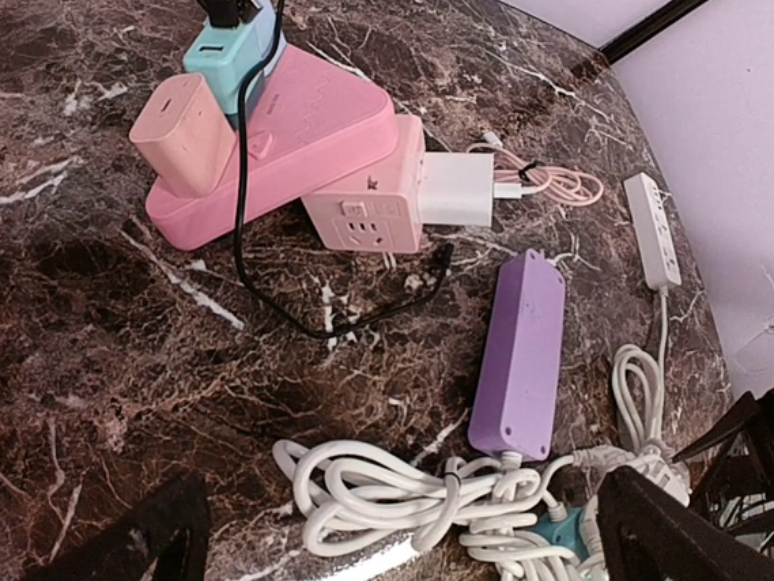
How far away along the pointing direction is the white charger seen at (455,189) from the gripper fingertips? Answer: About 18.6 centimetres
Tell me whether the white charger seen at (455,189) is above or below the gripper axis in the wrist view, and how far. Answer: 1.7 centimetres up
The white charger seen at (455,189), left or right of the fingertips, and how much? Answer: 2.7 centimetres to the right
